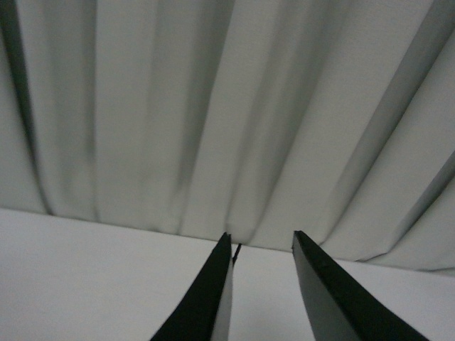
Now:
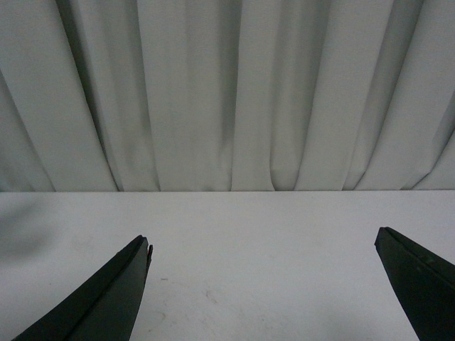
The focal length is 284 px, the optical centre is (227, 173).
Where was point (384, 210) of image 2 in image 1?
hidden
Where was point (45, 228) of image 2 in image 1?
out of view
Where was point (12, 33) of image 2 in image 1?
out of view
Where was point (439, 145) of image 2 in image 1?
[400, 229]
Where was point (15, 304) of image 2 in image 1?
out of view
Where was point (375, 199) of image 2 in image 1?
hidden
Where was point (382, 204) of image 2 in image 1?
hidden
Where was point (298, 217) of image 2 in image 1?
[245, 281]
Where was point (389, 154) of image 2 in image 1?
[352, 230]
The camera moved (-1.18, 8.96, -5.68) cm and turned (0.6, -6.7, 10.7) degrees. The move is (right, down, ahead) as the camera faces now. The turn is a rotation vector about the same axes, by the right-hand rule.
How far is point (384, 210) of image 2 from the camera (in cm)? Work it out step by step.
Match in image 1: hidden, so can't triangulate
Depth ≈ 52.3 cm
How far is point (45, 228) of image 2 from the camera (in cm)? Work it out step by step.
Match in image 1: out of view, so can't triangulate
Depth ≈ 48.4 cm
